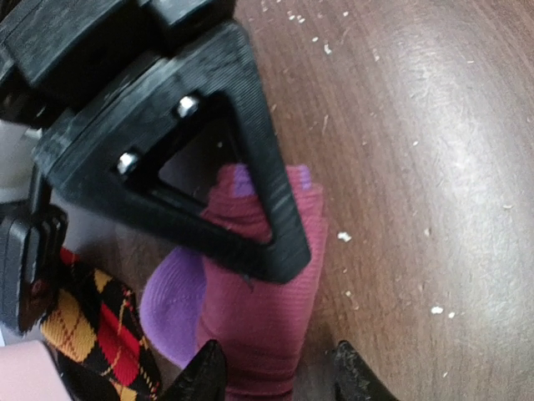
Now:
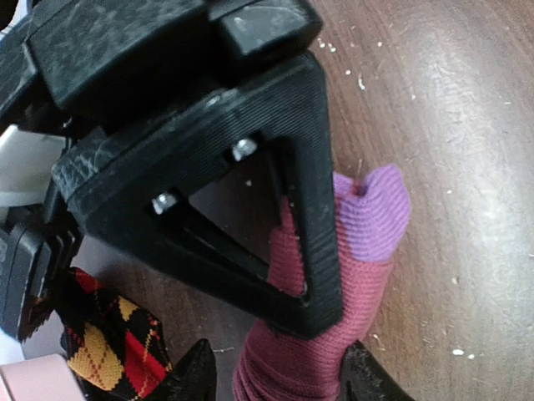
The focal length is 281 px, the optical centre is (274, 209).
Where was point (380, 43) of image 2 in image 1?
[345, 13]
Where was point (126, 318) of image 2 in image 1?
[100, 289]
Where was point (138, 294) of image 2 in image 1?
[113, 265]
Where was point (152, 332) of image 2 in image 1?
[125, 303]
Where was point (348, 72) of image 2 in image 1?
[315, 39]
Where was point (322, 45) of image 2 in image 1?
[291, 17]
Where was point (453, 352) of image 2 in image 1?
[431, 310]
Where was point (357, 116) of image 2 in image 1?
[323, 77]
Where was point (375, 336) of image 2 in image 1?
[348, 293]
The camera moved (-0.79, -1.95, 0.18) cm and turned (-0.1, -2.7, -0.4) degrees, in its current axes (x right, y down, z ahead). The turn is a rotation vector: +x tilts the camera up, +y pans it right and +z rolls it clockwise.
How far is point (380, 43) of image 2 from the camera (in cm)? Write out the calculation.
Match in image 1: (345, 13)
Lens distortion: too large to triangulate
Depth ≈ 10.9 cm
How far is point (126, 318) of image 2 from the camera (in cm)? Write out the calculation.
Match in image 1: (100, 289)
Lens distortion: too large to triangulate
Depth ≈ 14.8 cm
